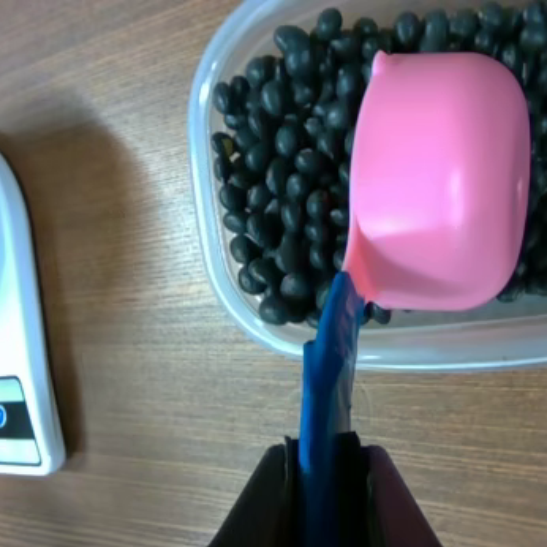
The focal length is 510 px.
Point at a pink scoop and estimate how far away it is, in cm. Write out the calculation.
Pixel: (441, 143)
Edge pixels: (430, 309), (448, 55)
Size in pixels = sqrt((448 - 430)^2 + (309 - 55)^2) = 255 px
Real size ≈ 6.5 cm
Depth = focal length * real size / size in pixels = 510 * 6.5 / 255 = 13.0 cm
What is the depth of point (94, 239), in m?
0.290
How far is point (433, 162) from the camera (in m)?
0.123
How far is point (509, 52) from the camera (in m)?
0.159
